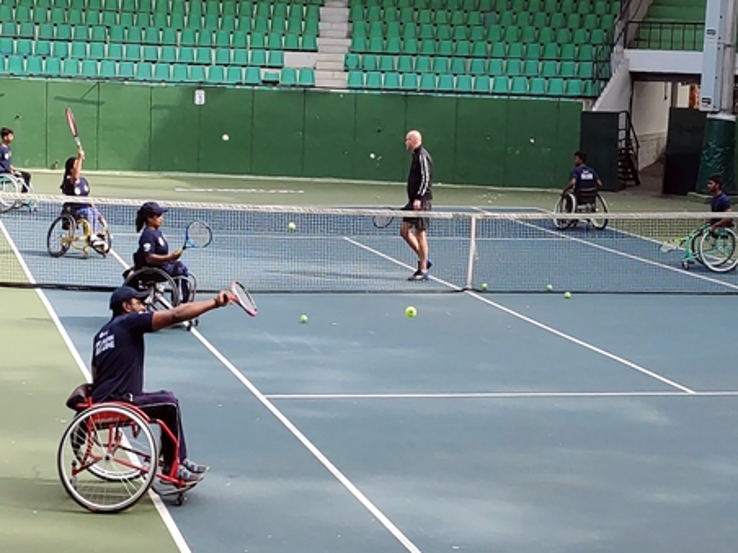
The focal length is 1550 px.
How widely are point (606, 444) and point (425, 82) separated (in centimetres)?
2579

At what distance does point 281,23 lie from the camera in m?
38.1

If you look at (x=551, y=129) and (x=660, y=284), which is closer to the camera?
(x=660, y=284)

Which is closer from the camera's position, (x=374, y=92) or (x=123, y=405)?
(x=123, y=405)

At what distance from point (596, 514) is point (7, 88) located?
27.1 meters

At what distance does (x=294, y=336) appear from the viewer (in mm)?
15759

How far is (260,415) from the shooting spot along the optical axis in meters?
12.2

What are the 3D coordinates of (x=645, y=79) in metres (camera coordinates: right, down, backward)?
(6.72, -4.80, -37.71)

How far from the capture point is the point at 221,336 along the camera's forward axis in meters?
15.7

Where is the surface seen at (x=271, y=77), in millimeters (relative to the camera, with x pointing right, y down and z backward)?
(-2272, -4659, -36384)

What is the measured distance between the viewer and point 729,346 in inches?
635

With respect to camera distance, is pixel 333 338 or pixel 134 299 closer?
pixel 134 299

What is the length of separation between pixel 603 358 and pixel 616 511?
540 cm

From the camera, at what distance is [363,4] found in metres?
39.0

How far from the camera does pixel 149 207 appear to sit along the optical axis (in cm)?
1516

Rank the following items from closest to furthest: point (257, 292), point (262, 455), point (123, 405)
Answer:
1. point (123, 405)
2. point (262, 455)
3. point (257, 292)

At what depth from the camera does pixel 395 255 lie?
22.7m

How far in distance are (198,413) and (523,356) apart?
4171 mm

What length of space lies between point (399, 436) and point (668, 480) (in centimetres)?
212

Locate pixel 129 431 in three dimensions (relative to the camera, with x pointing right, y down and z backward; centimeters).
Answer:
(-169, 110, -1097)

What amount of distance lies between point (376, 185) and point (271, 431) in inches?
935

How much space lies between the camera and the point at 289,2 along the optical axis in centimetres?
3871

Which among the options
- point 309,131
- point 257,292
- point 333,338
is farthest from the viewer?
point 309,131
